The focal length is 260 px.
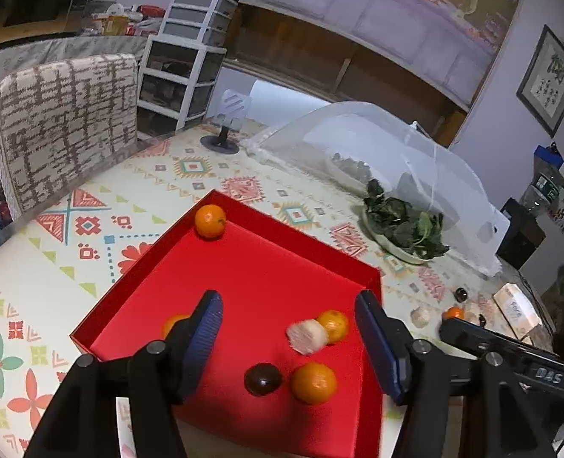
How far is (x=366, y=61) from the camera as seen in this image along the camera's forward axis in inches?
48.55

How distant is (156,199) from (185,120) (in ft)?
3.85

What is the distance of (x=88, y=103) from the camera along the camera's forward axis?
1.259ft

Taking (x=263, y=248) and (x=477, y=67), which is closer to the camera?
(x=263, y=248)

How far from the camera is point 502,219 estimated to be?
3.032 ft

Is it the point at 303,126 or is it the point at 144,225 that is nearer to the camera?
the point at 144,225

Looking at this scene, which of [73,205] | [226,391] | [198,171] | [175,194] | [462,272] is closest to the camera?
[226,391]

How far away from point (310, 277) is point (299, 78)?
145.6cm

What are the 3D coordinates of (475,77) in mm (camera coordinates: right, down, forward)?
(1116, -880, 1012)

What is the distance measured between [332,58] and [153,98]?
3.483 feet

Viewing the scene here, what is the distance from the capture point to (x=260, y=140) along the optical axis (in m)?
0.52

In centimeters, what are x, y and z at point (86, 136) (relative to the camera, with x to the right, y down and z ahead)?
(-42.2, -19.5, 41.9)

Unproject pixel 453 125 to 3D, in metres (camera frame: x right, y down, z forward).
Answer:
(1.025, -0.624, 1.234)

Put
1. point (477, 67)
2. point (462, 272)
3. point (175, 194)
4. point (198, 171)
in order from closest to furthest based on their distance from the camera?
point (175, 194) → point (198, 171) → point (462, 272) → point (477, 67)

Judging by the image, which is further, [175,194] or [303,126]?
[303,126]

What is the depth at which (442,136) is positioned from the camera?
131.0cm

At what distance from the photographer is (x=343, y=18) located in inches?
40.73

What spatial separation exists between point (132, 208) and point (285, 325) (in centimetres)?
21.9

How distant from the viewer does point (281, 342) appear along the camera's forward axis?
22.1cm

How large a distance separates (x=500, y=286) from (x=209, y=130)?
87.5 centimetres

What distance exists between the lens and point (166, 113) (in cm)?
125.2

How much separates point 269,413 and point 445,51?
1669mm

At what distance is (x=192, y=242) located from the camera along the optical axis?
0.889 feet
